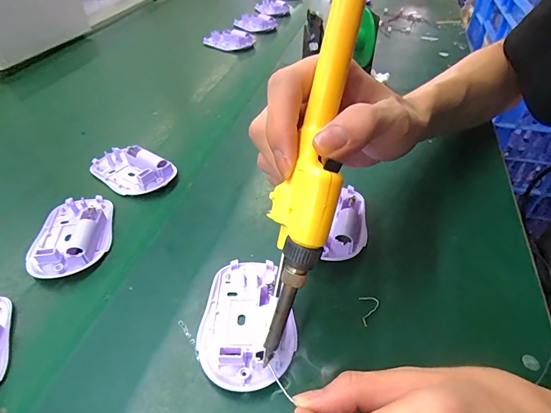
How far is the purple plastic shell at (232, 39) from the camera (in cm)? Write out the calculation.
Opposite edges: (203, 43), (254, 38)
Physical size ≈ 9.2 cm
Size in the image = √((254 - 203)² + (43 - 38)²) = 51 px
Focal length ≈ 360 px
Distance from the camera = focal length × physical size / size in the image = 360 × 9.2 / 51 = 64.9 cm
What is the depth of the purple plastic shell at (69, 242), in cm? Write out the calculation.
Opposite edges: (31, 243), (112, 242)
Physical size ≈ 6.7 cm
Size in the image = √((112 - 31)² + (243 - 242)²) = 81 px
Distance from the camera = focal length × physical size / size in the image = 360 × 6.7 / 81 = 29.8 cm
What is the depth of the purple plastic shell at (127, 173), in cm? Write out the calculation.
Opposite edges: (89, 166), (177, 174)
Physical size ≈ 8.8 cm
Size in the image = √((177 - 89)² + (174 - 166)²) = 88 px
Distance from the camera = focal length × physical size / size in the image = 360 × 8.8 / 88 = 36.0 cm
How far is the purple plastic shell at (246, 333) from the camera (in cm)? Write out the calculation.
Opposite edges: (247, 262), (247, 392)
Physical size ≈ 8.7 cm
Size in the image = 392 - 262 = 130 px
Distance from the camera = focal length × physical size / size in the image = 360 × 8.7 / 130 = 24.1 cm
